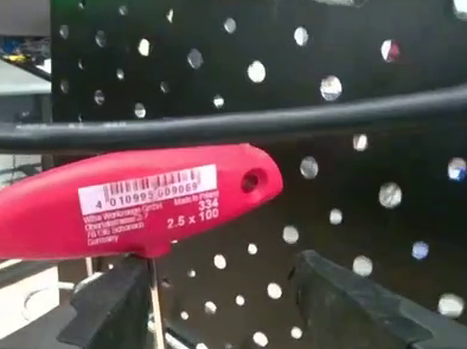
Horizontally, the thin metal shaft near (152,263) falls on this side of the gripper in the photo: left
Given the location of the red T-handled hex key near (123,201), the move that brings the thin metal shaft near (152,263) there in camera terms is 6 millimetres to the left, 16 millimetres up and 10 millimetres back.
